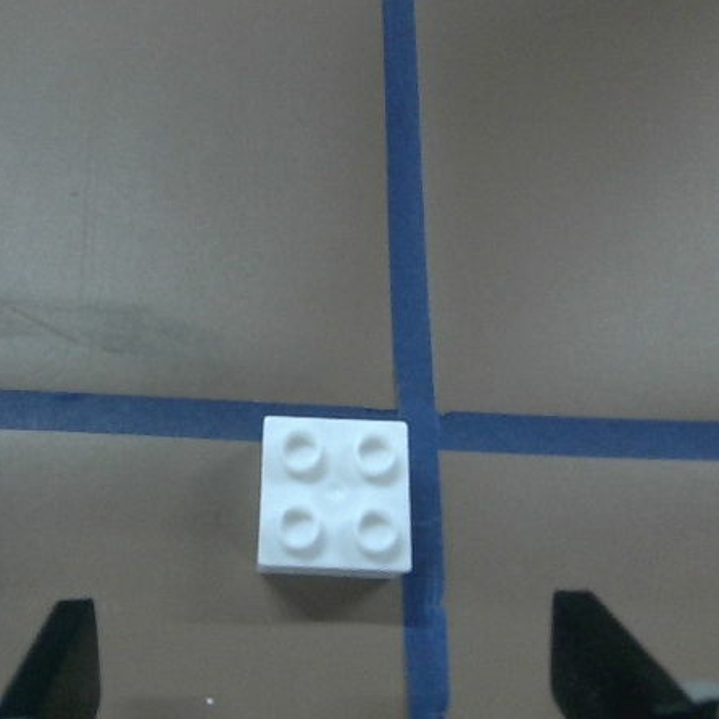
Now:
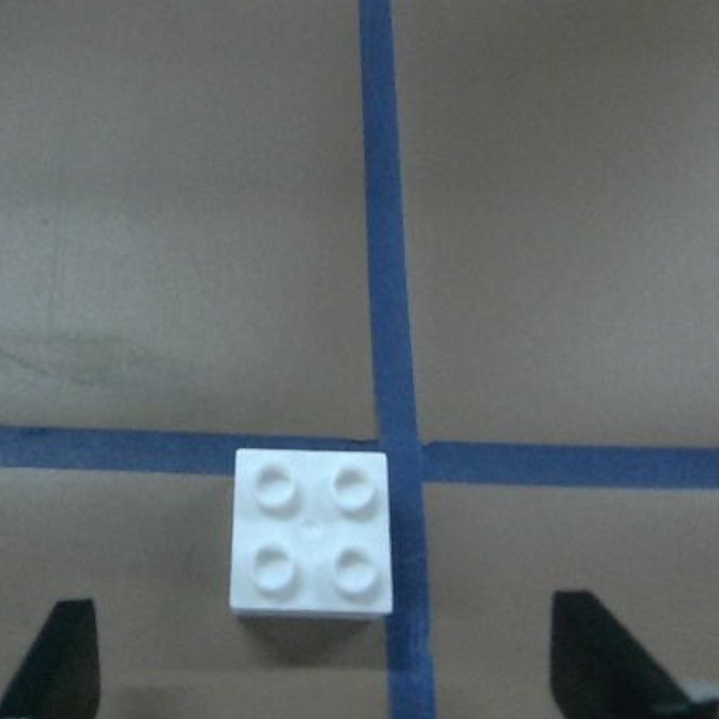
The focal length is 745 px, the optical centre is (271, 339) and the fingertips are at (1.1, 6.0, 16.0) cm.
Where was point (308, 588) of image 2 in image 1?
[332, 547]
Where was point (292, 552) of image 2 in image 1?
[317, 513]
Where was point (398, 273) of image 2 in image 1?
[418, 248]
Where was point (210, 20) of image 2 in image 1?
out of view
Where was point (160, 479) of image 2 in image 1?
[189, 443]
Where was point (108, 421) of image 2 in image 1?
[139, 388]
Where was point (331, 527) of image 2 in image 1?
[354, 491]
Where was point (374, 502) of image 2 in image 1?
[395, 468]
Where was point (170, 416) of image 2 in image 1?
[197, 384]
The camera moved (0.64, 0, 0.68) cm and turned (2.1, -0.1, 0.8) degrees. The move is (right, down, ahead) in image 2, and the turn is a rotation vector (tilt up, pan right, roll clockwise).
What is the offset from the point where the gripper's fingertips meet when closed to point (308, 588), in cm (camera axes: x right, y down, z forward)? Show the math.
Match in image 1: (332, 547)
Lens distortion: small
Without the rotation = (332, 547) rotated by (-2.1, 0.1, -0.8) degrees = (337, 576)
Parallax in x = 337 − 308 = 29 px
Pixels from centre = 337 − 271 = 66 px
Depth = (focal length × move right − pixels from centre × move ahead) / parallax = (745 × 0.64 − 66 × 0.68) / 29 = (476.8 − 44.88) / 29 = 431.92 / 29 = 14.9 cm
Right of the camera = (x − centre x) × depth / focal length = (308 − 271) × 14.9 / 745 = 0.7 cm
Down from the camera = (y − centre y) × depth / focal length = (588 − 339) × 14.9 / 745 = 5.0 cm
Offset = (right, down, depth) − fingertips = (0.7, 5.0, 14.9) − (1.1, 6.0, 16.0) = (-0.4, -1.0, -1.1) cm
Between the fingers? maybe
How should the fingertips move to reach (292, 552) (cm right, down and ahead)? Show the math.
Match in image 1: (317, 513)
Lens distortion: small
Without the rotation = (317, 513) rotated by (-2.1, 0.1, -0.8) degrees = (321, 541)
Parallax in x = 321 − 292 = 29 px
Pixels from centre = 321 − 271 = 50 px
Depth = (focal length × move right − pixels from centre × move ahead) / parallax = (745 × 0.64 − 50 × 0.68) / 29 = (476.8 − 34) / 29 = 442.8 / 29 = 15.3 cm
Right of the camera = (x − centre x) × depth / focal length = (292 − 271) × 15.3 / 745 = 0.4 cm
Down from the camera = (y − centre y) × depth / focal length = (552 − 339) × 15.3 / 745 = 4.4 cm
Offset = (right, down, depth) − fingertips = (0.4, 4.4, 15.3) − (1.1, 6.0, 16.0) = (-0.7, -1.6, -0.7) cm
Between the fingers? maybe
